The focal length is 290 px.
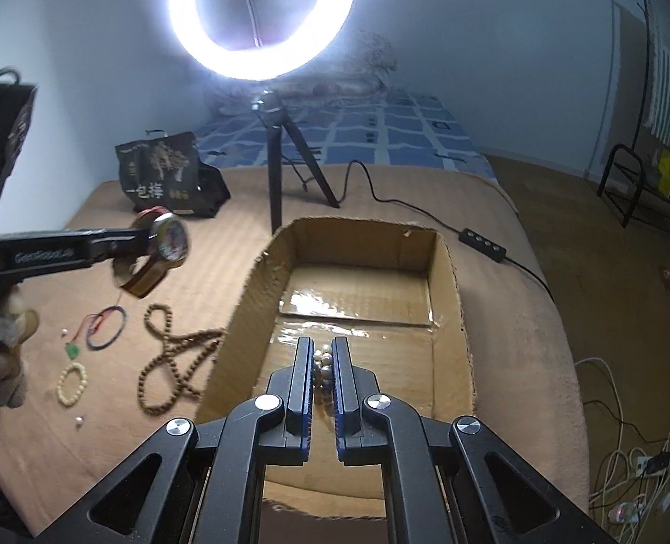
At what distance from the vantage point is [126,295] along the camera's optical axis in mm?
322

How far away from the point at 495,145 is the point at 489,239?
1433mm

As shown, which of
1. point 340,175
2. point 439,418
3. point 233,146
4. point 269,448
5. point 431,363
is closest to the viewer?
point 269,448

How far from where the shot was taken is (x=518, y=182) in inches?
47.89

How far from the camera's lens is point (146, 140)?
383 millimetres

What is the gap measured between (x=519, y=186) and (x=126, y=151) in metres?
1.54

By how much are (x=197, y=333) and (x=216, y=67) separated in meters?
0.34

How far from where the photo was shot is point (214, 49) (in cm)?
27.0

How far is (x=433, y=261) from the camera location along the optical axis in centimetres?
29.3

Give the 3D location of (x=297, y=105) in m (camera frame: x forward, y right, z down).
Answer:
(0.996, -0.142, -0.652)

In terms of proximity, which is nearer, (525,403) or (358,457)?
(358,457)

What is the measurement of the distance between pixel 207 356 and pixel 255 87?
1.07m

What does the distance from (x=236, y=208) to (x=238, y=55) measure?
0.832 feet

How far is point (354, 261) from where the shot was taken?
1.083ft

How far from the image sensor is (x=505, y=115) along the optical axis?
125.6 cm

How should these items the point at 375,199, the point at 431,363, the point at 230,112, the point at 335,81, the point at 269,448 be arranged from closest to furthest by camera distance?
the point at 269,448 → the point at 431,363 → the point at 375,199 → the point at 335,81 → the point at 230,112

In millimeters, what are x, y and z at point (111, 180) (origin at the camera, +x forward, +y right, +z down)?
(594, -610, -253)

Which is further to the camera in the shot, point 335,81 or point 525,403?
point 335,81

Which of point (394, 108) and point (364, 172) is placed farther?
point (394, 108)

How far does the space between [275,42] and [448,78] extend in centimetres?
137.0

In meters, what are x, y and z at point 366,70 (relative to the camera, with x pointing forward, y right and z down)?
(0.862, 0.124, -0.729)

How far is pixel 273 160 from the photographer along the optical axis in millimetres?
358

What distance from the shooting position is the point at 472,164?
58.4 cm
